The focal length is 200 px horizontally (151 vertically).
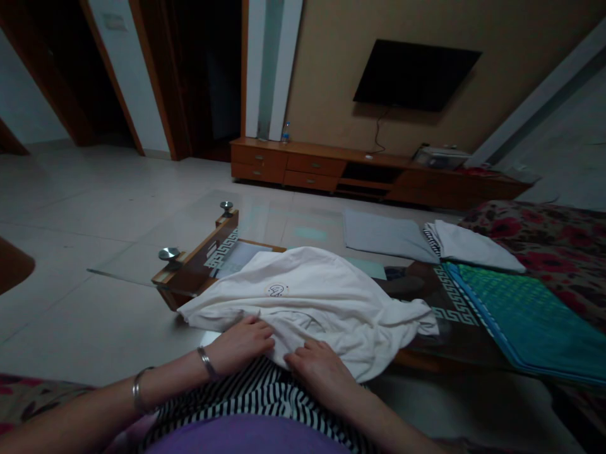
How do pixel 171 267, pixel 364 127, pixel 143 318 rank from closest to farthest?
pixel 171 267 → pixel 143 318 → pixel 364 127

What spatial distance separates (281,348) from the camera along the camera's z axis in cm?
36.3

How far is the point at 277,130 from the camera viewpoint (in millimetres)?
1934

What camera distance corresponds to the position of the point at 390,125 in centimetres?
191.7

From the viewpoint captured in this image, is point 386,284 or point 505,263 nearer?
point 505,263

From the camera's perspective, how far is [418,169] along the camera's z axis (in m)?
1.966

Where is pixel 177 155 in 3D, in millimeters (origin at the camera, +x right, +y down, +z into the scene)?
(-1541, -1166, 2290)

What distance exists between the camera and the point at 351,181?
1.972m

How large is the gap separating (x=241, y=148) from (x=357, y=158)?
1.051m

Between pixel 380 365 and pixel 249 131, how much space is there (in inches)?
92.24

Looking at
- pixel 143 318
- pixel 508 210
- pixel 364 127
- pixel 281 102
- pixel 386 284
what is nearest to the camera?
pixel 143 318

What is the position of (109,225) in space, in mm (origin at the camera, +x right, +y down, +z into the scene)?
(-1242, -11, 1117)

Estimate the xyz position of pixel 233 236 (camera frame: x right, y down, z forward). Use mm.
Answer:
(-229, 41, 622)

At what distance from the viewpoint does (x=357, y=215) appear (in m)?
0.858

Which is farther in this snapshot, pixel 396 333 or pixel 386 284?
pixel 386 284

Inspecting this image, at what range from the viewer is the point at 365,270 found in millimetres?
623

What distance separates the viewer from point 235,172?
1833 mm

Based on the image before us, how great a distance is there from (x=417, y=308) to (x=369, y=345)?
0.505 feet

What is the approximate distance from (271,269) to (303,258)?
3.47 inches

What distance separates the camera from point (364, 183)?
6.495ft

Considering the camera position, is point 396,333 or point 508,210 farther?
point 508,210

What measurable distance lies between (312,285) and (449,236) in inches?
23.83

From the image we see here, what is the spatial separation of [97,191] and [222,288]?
6.645 feet
